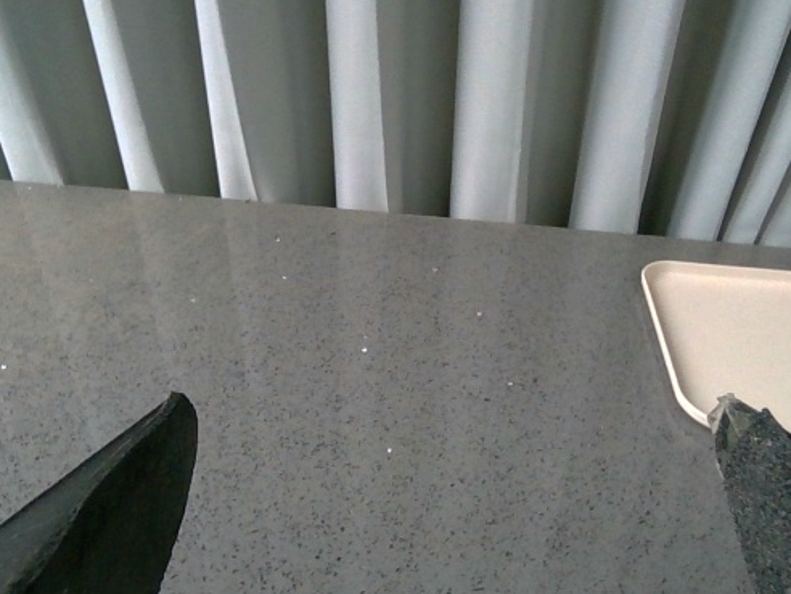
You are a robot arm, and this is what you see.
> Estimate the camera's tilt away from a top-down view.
57°
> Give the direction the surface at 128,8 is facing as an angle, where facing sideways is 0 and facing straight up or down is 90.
6°
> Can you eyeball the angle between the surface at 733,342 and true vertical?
90°
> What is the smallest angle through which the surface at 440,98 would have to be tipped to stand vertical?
5°
